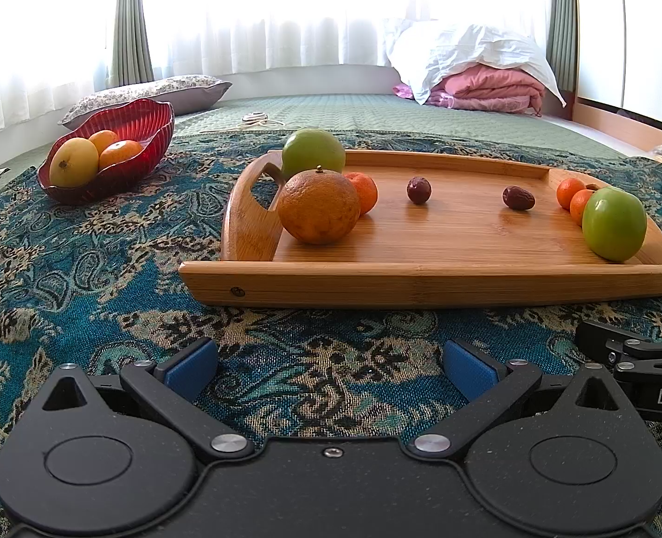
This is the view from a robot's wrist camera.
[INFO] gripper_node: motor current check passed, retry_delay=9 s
Please report the distance between the lens and the spot at pixel [298, 249]. (in cm)
22.0

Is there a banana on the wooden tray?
No, there is no banana on the wooden tray.

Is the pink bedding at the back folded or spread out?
Folded up.

distance camera the spot at pixel [399, 355]
(in cm)
15.2

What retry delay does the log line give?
The log line gives a retry delay of 9 s.

Order the spot at pixel [275, 9] and the patterned cloth at [103, 282] by distance to the camera: which is closest?
patterned cloth at [103, 282]

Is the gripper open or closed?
It is open.

In terms of distance to the camera, which is greater: the spot at pixel [425, 227] or the spot at pixel [97, 86]?
spot at pixel [97, 86]

